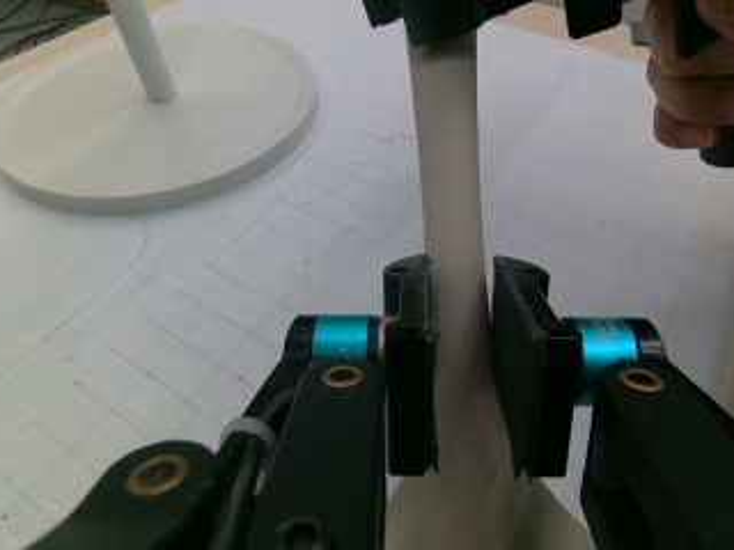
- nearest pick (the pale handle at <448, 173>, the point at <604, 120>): pale handle at <448, 173>
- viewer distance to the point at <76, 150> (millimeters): 318
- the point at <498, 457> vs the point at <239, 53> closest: point at <498, 457>
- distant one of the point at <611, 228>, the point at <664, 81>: point at <611, 228>
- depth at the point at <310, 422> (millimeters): 62
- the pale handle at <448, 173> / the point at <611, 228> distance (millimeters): 213
